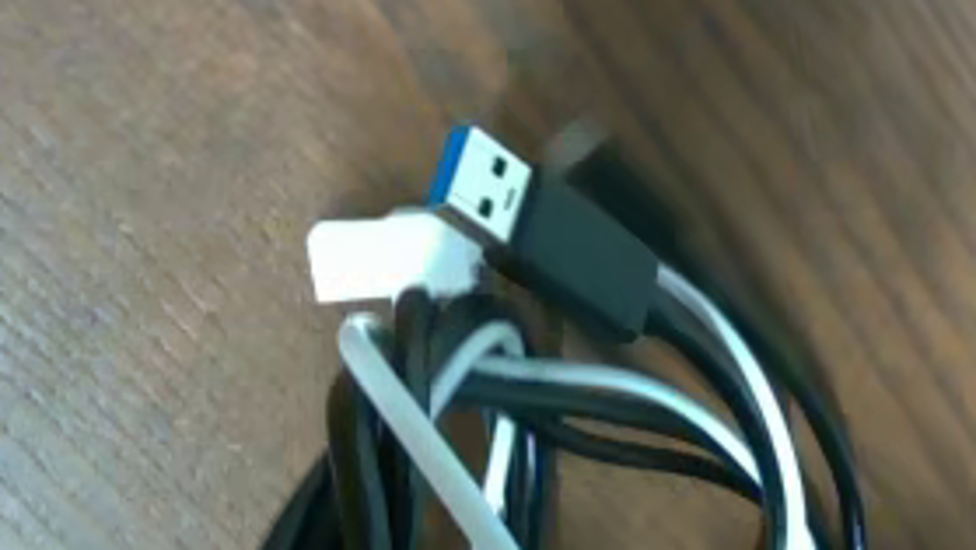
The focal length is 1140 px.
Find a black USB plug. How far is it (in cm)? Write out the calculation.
Position in the image: (557, 239)
Edges: (441, 159), (647, 309)
Size in pixels = sqrt((647 - 441)^2 + (309 - 159)^2) = 255 px
Physical size ≈ 4.3 cm
Depth = focal length * physical size / size in pixels = 1140 * 4.3 / 255 = 19.2 cm
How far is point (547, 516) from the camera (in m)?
0.21
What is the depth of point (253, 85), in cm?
18.6
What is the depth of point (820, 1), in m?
0.22
